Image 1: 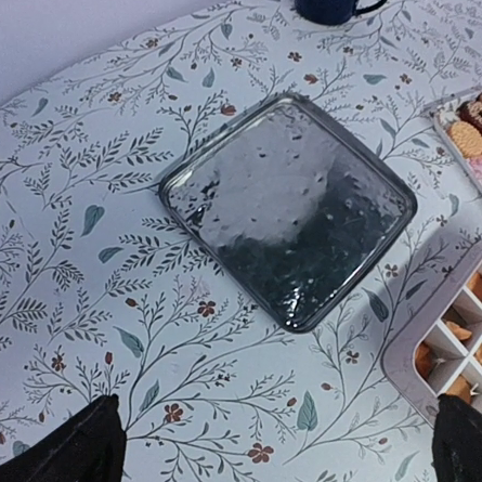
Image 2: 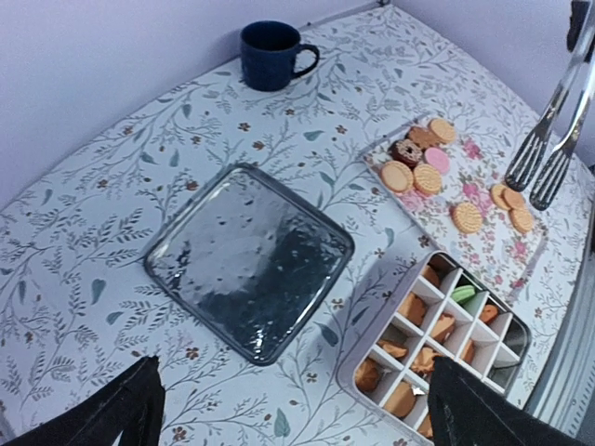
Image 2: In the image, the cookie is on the right.
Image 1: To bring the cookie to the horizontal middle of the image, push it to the left.
